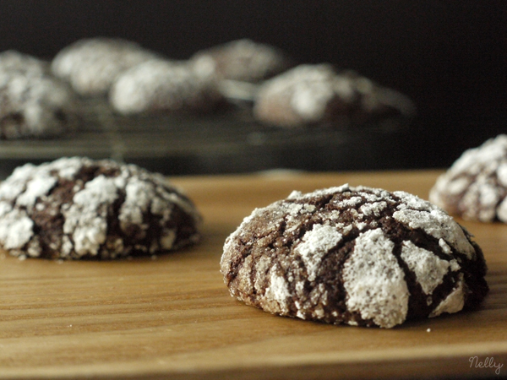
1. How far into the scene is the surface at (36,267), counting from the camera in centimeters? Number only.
22.7
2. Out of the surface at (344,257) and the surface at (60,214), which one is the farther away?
surface at (60,214)
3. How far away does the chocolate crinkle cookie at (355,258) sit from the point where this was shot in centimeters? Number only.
18.4
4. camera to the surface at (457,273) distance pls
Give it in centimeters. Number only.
18.9
